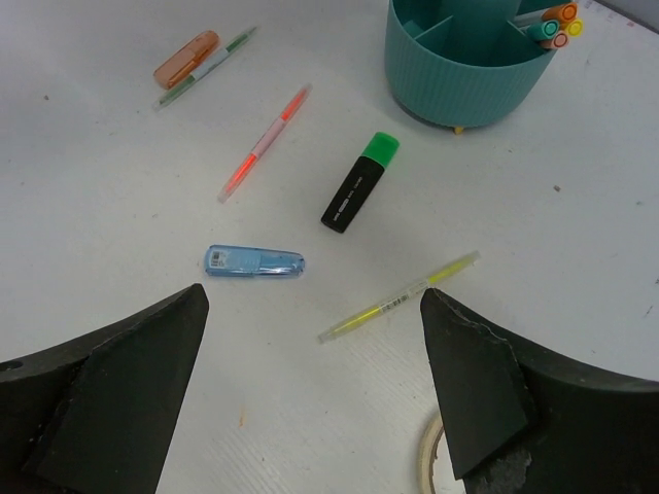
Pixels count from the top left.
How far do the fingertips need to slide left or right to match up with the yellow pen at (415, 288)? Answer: Probably 3.1in to the right.
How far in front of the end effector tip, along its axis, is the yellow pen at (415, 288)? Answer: Still 4.4in.
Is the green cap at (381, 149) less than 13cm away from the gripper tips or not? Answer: no
